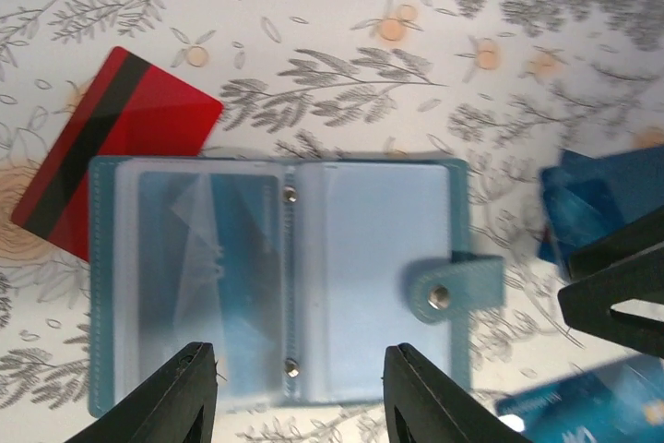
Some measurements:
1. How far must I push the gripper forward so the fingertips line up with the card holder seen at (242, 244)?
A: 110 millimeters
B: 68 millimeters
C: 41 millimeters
B
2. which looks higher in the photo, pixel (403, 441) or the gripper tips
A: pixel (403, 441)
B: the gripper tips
B
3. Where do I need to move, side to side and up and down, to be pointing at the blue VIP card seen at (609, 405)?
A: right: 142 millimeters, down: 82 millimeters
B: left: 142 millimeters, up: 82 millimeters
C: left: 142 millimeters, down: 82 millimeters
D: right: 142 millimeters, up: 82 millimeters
A
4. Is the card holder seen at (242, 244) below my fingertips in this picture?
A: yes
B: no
B
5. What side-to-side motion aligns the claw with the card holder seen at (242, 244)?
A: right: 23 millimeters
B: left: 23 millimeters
B
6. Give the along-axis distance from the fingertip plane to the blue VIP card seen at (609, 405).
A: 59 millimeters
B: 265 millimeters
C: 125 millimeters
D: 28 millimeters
A
